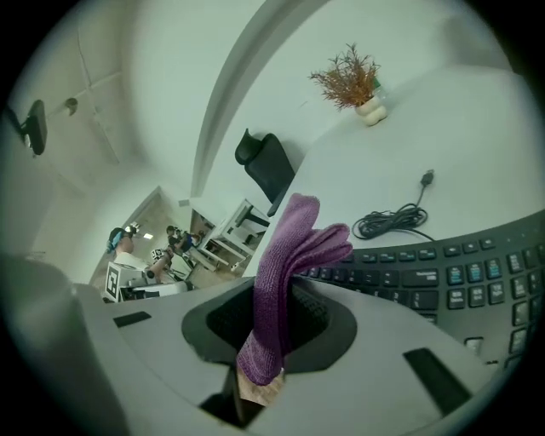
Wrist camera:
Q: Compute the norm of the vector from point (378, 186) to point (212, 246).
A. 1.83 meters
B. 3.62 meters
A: B. 3.62 meters
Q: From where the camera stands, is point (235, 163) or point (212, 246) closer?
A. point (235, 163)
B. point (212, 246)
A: A. point (235, 163)
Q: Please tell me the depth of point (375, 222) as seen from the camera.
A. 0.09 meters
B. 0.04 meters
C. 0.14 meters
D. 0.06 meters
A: C. 0.14 meters
